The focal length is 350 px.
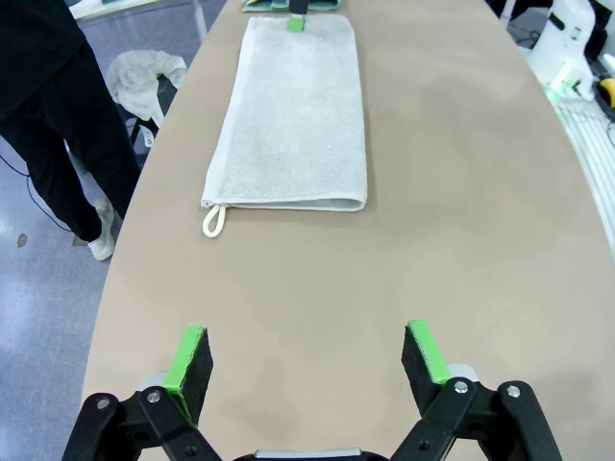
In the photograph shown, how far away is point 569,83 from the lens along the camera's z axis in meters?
0.621

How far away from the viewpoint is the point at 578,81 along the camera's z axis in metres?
0.621

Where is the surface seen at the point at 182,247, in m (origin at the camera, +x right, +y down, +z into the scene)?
(-0.128, 0.011, 0.345)

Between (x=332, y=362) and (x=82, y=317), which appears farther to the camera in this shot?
(x=82, y=317)

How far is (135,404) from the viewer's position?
0.090m

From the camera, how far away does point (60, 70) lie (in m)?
0.589

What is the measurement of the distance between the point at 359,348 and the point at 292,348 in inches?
2.32

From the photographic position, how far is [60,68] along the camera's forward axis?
58.1 centimetres

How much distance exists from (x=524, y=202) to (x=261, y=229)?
308mm

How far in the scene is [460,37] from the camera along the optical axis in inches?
20.98

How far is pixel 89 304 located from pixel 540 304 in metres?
1.488

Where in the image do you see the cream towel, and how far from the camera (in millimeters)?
(293,115), 427 millimeters

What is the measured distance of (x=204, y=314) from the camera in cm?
31.1

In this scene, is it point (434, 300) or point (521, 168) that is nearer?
point (434, 300)

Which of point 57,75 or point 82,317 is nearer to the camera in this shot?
point 57,75

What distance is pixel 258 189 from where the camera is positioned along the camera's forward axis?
1.229 ft

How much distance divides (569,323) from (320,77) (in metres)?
0.448

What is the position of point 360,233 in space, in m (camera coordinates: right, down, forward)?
(0.054, -0.003, 0.346)
